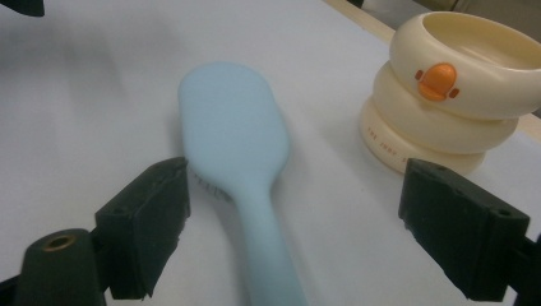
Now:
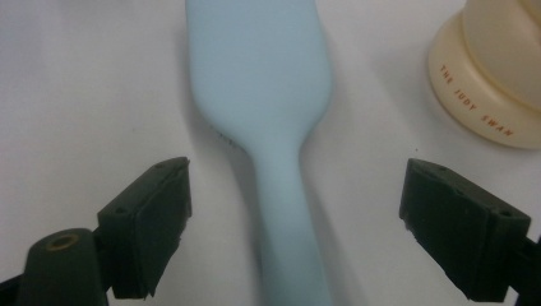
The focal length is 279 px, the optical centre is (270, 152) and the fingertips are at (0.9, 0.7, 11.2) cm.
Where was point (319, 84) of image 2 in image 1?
[279, 142]
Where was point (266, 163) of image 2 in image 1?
[245, 201]
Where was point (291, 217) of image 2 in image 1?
[269, 243]
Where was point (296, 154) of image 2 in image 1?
[268, 194]
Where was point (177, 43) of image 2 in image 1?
[169, 127]
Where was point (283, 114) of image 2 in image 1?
[255, 163]
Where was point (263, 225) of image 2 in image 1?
[247, 250]
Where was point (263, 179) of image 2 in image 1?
[244, 213]
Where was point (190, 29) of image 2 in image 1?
[182, 108]
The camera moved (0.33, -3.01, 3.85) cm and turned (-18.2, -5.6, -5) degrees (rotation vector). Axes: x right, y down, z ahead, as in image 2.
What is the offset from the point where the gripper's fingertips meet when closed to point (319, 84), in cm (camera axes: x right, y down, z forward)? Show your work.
Same point in image 1: (279, 142)
Lens distortion: small
Without the rotation = (279, 142) rotated by (18.2, 5.6, 5) degrees = (313, 51)
Parallax in y = 51 - 84 = -33 px
Pixels from centre = 51 - 152 = -101 px
Depth = (focal length · move down - pixels from centre · move ahead) / parallax = (279 · (-3.01) - (-101) · 3.85) / (-33) = (-839.79 - (-388.85)) / (-33) = -450.94 / (-33) = 13.7 cm
Right of the camera = (x - centre x) · depth / focal length = (319 - 270) · 13.7 / 279 = 2.4 cm
Down from the camera = (y - centre y) · depth / focal length = (84 - 152) · 13.7 / 279 = -3.3 cm
Offset = (right, down, depth) - fingertips = (2.4, -3.3, 13.7) - (0.9, 0.7, 11.2) = (1.5, -4.0, 2.5) cm
Between the fingers? no
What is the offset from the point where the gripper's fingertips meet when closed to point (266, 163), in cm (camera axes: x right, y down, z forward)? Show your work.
Same point in image 1: (245, 201)
Lens distortion: small
Without the rotation = (245, 201) rotated by (18.2, 5.6, 5) degrees = (272, 110)
Parallax in y = 110 - 163 = -53 px
Pixels from centre = 110 - 152 = -42 px
Depth = (focal length · move down - pixels from centre · move ahead) / parallax = (279 · (-3.01) - (-42) · 3.85) / (-53) = (-839.79 - (-161.7)) / (-53) = -678.09 / (-53) = 12.8 cm
Right of the camera = (x - centre x) · depth / focal length = (266 - 270) · 12.8 / 279 = -0.2 cm
Down from the camera = (y - centre y) · depth / focal length = (163 - 152) · 12.8 / 279 = 0.5 cm
Offset = (right, down, depth) - fingertips = (-0.2, 0.5, 12.8) - (0.9, 0.7, 11.2) = (-1.1, -0.2, 1.6) cm
Between the fingers? no
